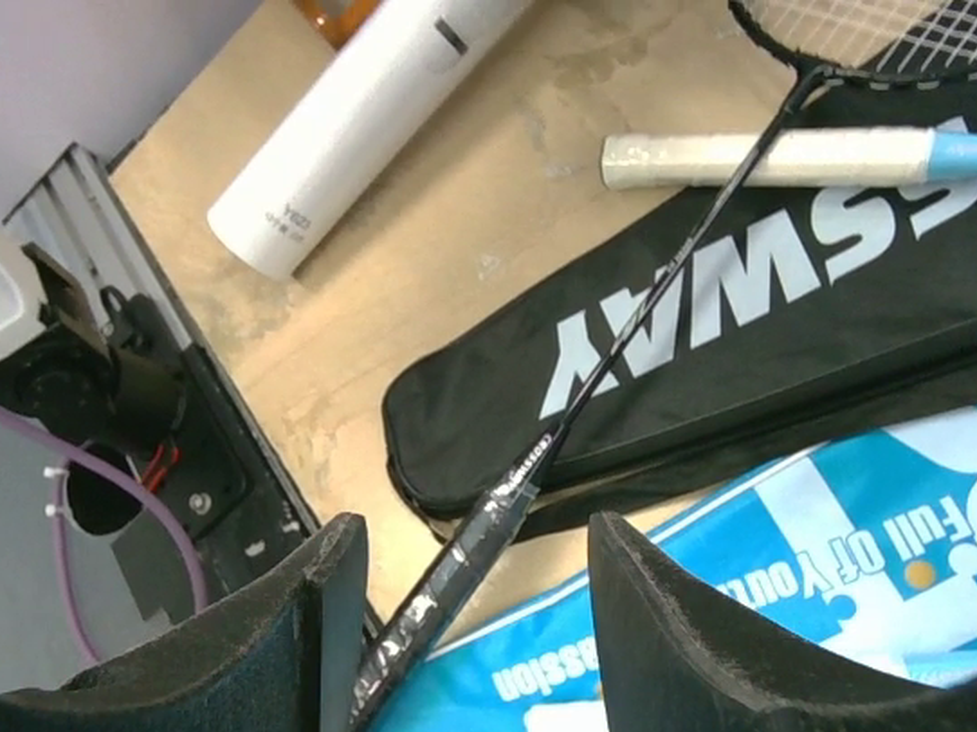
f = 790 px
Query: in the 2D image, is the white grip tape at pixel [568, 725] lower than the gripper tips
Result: yes
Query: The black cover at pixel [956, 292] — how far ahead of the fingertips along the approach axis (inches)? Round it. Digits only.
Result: 7
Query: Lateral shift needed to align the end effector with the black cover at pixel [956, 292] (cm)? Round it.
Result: 21 right
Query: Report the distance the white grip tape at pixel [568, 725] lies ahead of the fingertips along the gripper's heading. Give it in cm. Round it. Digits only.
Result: 4
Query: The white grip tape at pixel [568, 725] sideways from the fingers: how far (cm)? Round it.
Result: 4 right
